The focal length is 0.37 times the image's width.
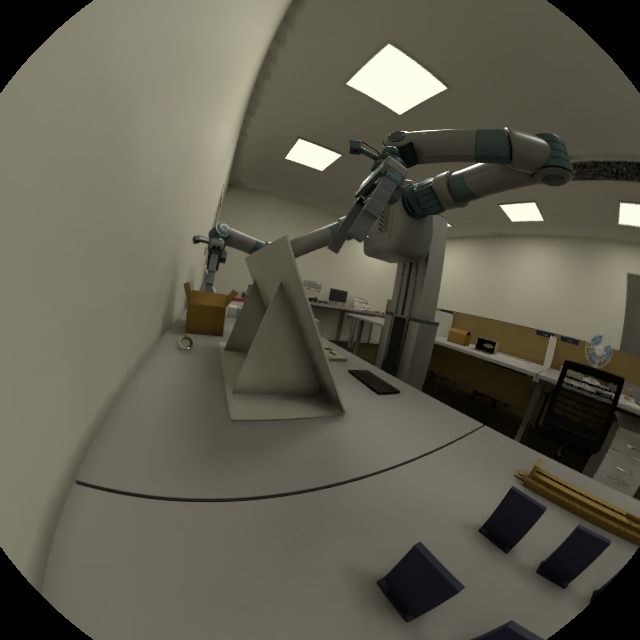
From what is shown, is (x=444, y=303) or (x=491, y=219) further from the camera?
(x=444, y=303)

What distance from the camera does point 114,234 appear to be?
0.221m

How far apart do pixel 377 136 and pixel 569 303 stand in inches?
138.59

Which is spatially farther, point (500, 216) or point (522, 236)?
point (522, 236)

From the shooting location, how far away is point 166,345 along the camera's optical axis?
1.744 feet

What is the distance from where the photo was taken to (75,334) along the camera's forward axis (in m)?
0.157

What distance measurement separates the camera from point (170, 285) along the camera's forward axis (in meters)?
0.707

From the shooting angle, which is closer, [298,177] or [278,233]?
[298,177]

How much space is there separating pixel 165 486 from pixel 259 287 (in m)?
0.528

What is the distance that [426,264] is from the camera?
85.0 centimetres

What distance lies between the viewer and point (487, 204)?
2473 mm

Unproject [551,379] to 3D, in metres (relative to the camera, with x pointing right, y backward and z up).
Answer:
(1.464, -0.946, -0.376)

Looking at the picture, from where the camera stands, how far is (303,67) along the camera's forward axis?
1.054m

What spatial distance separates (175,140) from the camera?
1.066 feet

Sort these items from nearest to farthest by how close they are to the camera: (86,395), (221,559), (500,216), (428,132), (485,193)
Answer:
(221,559) → (86,395) → (428,132) → (485,193) → (500,216)

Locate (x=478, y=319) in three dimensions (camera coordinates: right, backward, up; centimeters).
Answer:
(172.9, -217.8, 0.5)

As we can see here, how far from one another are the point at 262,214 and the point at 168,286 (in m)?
3.866

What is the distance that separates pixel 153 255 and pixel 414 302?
2.948 ft

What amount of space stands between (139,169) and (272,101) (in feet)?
7.272

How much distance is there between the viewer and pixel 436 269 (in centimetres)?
86.4

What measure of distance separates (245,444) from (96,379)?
225 millimetres

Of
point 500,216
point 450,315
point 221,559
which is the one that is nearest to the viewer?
point 221,559

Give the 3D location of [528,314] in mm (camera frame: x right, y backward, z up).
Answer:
(3345, -2750, 88)
